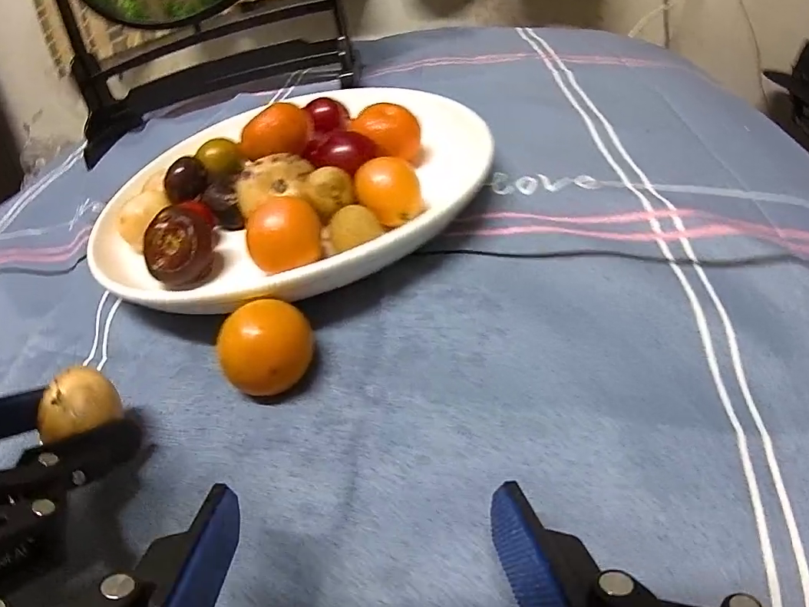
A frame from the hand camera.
Prompt: Starting above the orange fruit seen at x=265, y=343, does the gripper need to move left in the image to reach the orange tomato seen at x=389, y=124?
Response: No.

Prompt: Looking from the camera, on which side of the orange tomato seen at x=389, y=124 would you fail to find the orange fruit seen at x=265, y=343, left or right?
Response: Right.

